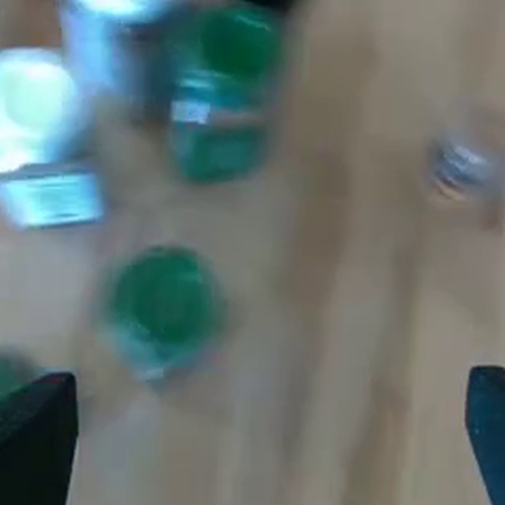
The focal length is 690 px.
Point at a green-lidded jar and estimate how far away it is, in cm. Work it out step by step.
Pixel: (228, 54)
Opposite edges: (175, 91), (273, 95)
Size in pixels = √((273 - 175)² + (95 - 91)²) = 98 px
Real size ≈ 4.0 cm
Distance from the camera = focal length × real size / size in pixels = 690 × 4.0 / 98 = 28.2 cm
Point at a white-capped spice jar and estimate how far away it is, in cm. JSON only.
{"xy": [24, 117], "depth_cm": 26.8}
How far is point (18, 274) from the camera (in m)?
0.36
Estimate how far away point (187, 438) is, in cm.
35.1
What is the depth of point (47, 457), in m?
0.09
